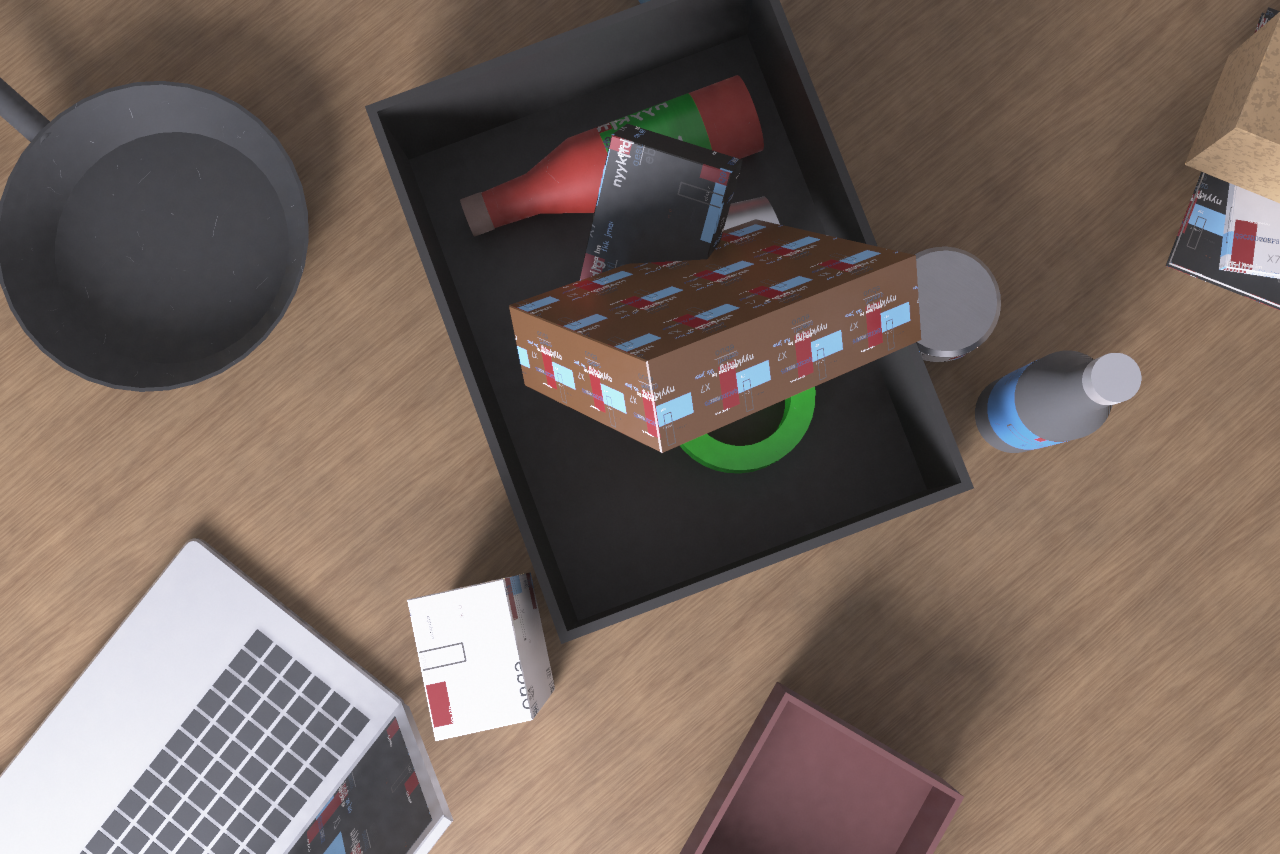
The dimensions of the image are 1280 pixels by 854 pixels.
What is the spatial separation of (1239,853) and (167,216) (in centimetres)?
95.9

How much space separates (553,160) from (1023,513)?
449 mm

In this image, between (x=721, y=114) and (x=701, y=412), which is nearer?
(x=701, y=412)

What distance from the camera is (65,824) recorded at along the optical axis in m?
0.990

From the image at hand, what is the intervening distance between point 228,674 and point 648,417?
44.3cm

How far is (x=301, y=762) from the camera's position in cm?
99.1

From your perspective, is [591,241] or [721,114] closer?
[591,241]

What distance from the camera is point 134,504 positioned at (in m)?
1.022

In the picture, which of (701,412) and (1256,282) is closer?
(701,412)

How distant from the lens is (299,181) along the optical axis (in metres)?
0.996

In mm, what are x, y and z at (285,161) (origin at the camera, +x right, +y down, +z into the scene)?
(-270, -203, 1000)

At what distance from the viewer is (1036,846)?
0.988 meters

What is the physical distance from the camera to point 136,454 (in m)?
1.026

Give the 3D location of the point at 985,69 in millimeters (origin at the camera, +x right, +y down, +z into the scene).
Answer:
(274, -284, 1041)

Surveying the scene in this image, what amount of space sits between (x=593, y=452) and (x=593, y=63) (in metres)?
0.294

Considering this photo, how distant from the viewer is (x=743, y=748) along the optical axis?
0.976 m

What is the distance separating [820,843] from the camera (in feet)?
3.242

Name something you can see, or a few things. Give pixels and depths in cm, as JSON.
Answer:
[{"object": "can", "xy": [954, 303], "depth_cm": 99.0}, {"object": "pan", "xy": [149, 233], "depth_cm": 103.7}]
